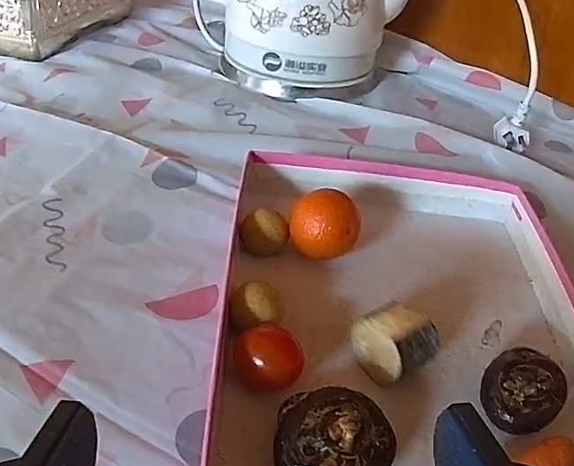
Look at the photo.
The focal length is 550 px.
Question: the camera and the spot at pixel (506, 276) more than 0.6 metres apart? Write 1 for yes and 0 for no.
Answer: 0

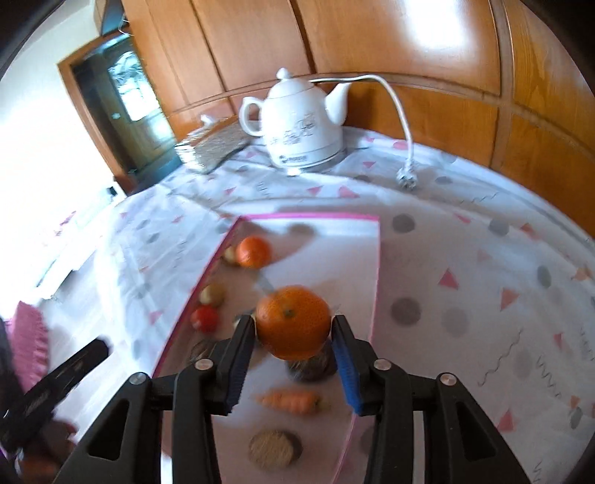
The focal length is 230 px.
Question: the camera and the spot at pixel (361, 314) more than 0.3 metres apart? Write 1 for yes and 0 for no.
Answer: 0

